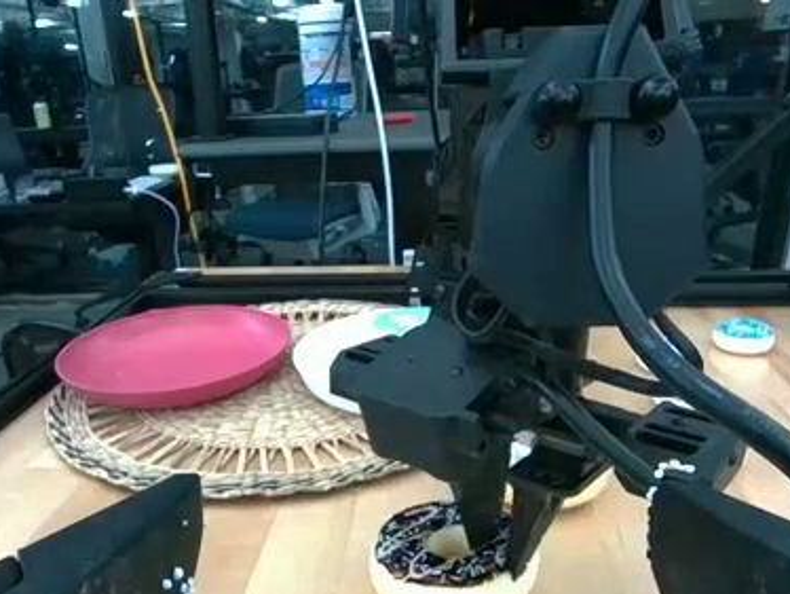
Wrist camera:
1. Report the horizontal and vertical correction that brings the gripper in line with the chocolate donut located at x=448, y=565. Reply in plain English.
Jog 2.7 cm right and 13.1 cm down.
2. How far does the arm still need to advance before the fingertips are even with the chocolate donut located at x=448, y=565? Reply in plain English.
Close to 17.5 cm.
